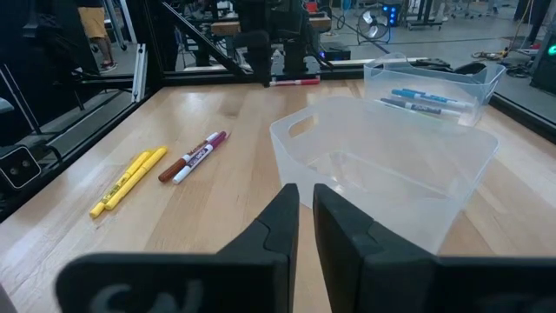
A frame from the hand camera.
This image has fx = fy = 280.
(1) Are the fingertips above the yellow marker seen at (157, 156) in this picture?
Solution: no
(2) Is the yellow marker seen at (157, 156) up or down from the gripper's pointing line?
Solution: down
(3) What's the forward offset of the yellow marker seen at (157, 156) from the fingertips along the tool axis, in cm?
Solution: approx. 30 centimetres
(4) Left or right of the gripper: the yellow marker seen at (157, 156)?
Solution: left
